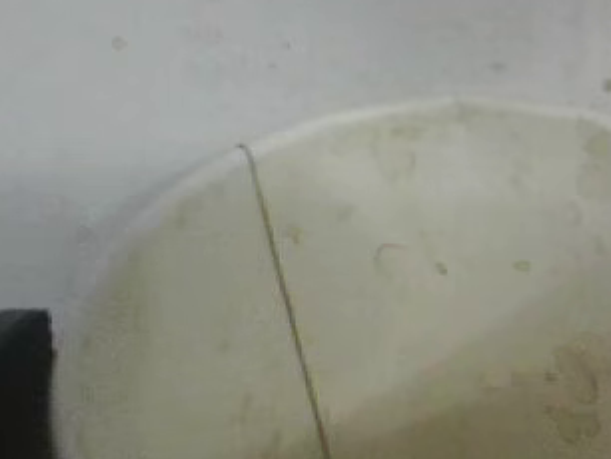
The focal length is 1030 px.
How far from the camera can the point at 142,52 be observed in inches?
6.38

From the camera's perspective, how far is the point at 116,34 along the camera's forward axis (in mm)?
162

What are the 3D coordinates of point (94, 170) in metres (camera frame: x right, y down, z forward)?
(-0.034, -0.010, 0.173)

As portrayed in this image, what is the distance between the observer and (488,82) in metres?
0.15

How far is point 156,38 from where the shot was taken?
161 millimetres

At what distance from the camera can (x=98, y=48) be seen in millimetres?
163

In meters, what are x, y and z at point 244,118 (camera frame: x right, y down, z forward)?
(-0.010, -0.017, 0.164)

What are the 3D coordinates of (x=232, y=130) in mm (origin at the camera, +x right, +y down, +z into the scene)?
(-11, -16, 165)

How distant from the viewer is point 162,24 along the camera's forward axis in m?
0.16

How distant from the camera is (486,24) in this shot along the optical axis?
151mm

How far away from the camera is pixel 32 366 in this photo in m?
0.12

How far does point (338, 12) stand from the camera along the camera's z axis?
0.15m
